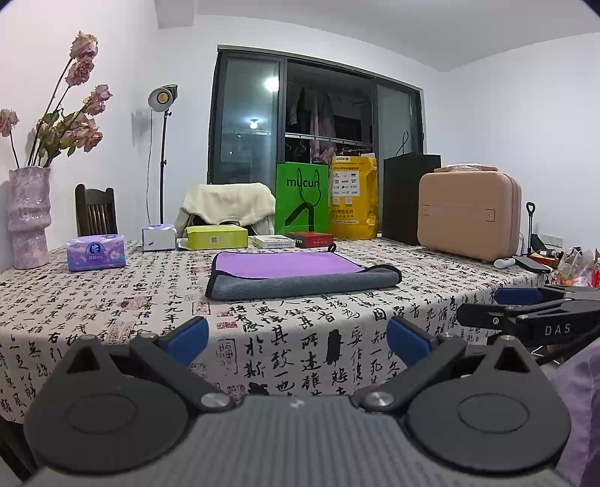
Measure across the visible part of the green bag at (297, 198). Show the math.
Real size ≈ 18.7 cm
Edge pixels: (275, 198), (328, 198)
Size in pixels = 328 - 275 = 53 px
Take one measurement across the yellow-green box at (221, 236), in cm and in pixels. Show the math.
Real size ≈ 17.0 cm
Edge pixels: (187, 238), (247, 235)
Size in pixels = √((247 - 187)² + (238 - 235)²) = 60 px
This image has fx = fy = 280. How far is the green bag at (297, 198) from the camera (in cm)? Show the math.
Distance from the camera = focal length · real size / size in pixels = 280 · 18.7 / 53 = 98.8 cm
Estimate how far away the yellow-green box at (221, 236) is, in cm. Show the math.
Distance from the camera = focal length · real size / size in pixels = 280 · 17.0 / 60 = 79.3 cm
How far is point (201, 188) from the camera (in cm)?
164.9
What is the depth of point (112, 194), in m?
1.226
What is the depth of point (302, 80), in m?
2.710
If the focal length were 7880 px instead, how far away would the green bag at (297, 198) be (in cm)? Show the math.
Distance from the camera = focal length · real size / size in pixels = 7880 · 18.7 / 53 = 2780.3 cm
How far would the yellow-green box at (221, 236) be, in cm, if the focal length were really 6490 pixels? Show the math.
Distance from the camera = focal length · real size / size in pixels = 6490 · 17.0 / 60 = 1838.8 cm
